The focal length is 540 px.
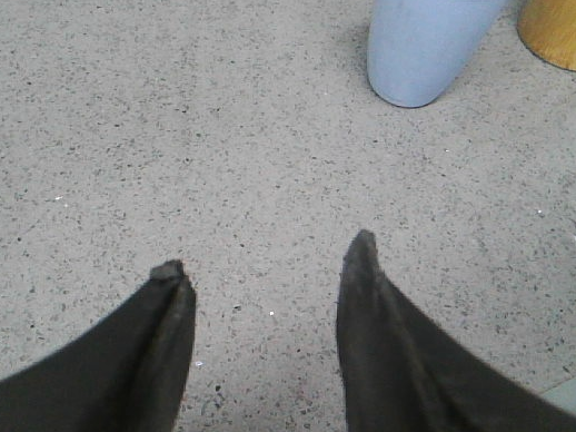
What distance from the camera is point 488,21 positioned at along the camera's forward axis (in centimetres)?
31.3

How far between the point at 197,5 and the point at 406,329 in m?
0.390

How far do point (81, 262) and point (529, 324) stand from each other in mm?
250

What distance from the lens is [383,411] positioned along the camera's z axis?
9.4 cm

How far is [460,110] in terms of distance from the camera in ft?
1.274

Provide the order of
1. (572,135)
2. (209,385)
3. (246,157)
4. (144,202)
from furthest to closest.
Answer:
(572,135), (246,157), (144,202), (209,385)

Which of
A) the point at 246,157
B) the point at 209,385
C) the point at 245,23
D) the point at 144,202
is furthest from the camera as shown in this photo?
the point at 245,23

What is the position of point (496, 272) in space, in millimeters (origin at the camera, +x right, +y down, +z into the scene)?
(121, 32, 325)

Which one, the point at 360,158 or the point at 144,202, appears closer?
the point at 144,202

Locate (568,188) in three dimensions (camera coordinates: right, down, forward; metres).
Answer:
(0.183, -0.018, 0.361)

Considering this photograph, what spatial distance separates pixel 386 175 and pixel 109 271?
0.179 m

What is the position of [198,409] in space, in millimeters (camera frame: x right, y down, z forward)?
(-44, 93, 273)

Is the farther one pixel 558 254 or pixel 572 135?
pixel 572 135

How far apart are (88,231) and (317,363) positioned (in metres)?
0.149

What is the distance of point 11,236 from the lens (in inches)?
12.14

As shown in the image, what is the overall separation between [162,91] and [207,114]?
0.037m

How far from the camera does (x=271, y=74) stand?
391 mm

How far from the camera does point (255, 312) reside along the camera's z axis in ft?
0.983

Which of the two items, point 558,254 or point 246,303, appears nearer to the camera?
point 246,303

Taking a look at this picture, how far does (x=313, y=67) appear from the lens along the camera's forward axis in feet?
1.305

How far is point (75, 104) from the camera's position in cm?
36.0

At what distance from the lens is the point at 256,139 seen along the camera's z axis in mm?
359

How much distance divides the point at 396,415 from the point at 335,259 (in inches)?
9.12
